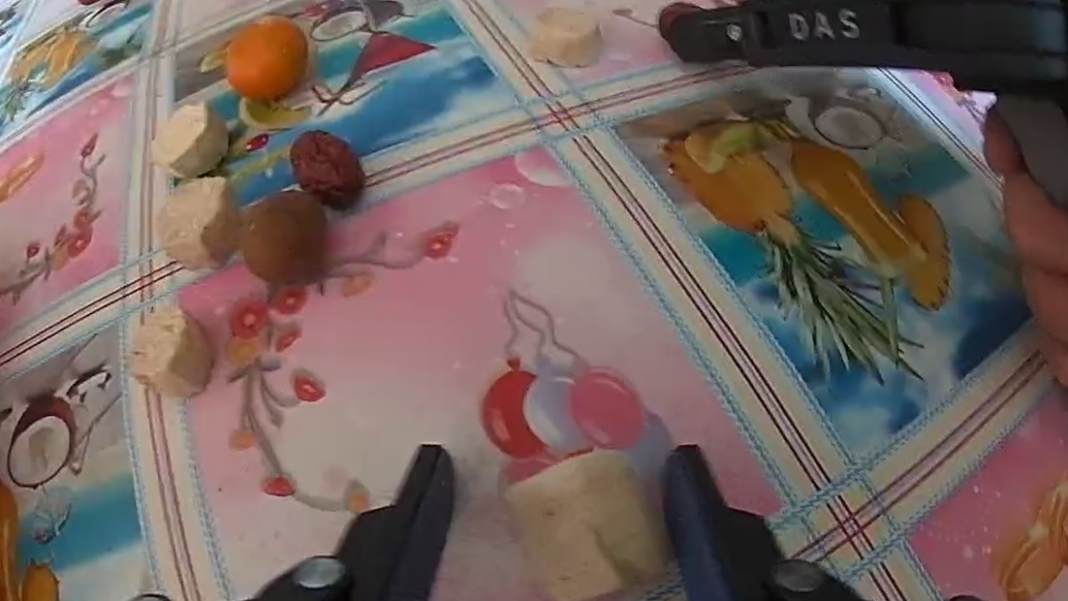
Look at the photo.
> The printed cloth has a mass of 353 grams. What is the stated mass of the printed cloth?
353 grams
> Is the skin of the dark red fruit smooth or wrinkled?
The skin of the dark red fruit is wrinkled.
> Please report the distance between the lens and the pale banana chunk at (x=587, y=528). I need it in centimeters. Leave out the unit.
10.5
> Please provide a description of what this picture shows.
The picture shows several pale cut chunks, an orange fruit, a round brown item and a wrinkled dark red fruit on a patterned cloth, with black gripper jaws at the bottom and a hand near a black device at the right.
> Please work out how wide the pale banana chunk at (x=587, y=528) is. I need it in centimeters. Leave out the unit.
2.6
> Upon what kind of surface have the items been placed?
The items rest on a colourful cloth printed with squares of pink and blue designs.
